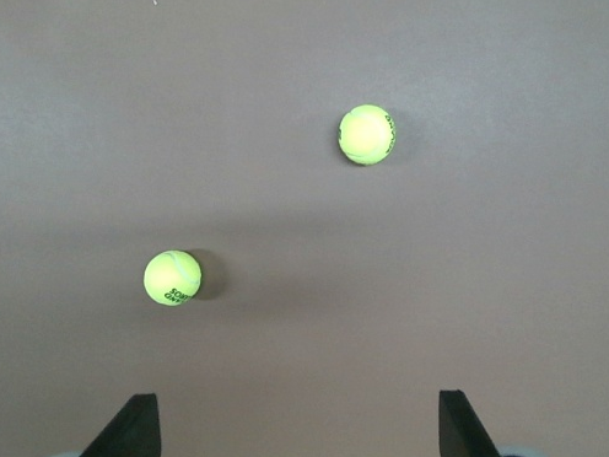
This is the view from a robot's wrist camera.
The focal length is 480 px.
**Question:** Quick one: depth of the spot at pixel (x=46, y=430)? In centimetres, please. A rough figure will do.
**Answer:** About 70cm.

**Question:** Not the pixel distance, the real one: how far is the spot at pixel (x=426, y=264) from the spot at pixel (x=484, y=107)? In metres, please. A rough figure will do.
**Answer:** Just about 0.21m.

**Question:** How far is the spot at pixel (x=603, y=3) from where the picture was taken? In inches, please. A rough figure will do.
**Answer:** Around 21in.

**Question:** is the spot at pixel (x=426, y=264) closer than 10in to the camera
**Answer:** no

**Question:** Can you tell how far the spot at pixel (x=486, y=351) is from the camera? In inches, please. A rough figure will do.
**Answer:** 24in from the camera.

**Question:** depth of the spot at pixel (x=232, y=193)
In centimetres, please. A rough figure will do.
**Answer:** Estimated at 61cm.

